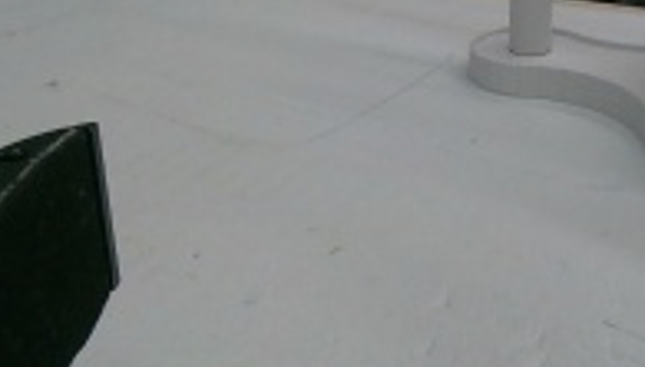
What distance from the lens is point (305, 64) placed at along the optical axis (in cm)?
37.8

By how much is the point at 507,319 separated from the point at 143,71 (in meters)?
0.26

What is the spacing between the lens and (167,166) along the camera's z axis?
0.950ft

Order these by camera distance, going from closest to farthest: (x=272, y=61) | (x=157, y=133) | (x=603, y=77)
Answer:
(x=603, y=77), (x=157, y=133), (x=272, y=61)

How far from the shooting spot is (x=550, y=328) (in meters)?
0.19

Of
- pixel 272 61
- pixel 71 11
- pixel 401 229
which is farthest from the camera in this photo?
pixel 71 11

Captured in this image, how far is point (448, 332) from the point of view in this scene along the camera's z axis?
0.630ft

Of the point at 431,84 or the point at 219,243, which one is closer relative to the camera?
the point at 219,243

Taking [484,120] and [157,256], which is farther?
[484,120]

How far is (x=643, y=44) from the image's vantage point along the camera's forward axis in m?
0.33

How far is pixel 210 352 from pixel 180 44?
0.27 m

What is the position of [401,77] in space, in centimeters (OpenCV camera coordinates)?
(4.0, -5.3, 35.1)

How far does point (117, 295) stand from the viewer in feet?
0.72

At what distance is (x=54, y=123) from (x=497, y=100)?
202 mm

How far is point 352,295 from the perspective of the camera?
21.0 cm

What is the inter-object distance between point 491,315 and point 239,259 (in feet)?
0.26

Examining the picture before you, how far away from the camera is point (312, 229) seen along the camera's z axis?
0.24m

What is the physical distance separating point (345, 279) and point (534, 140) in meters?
0.11

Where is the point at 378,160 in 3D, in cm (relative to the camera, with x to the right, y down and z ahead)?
(2.2, -0.9, 27.9)

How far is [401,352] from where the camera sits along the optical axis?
0.618 ft

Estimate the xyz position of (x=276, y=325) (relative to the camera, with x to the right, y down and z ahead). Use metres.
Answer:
(-0.012, 0.038, 0.202)

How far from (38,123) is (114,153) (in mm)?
58

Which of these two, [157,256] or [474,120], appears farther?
[474,120]
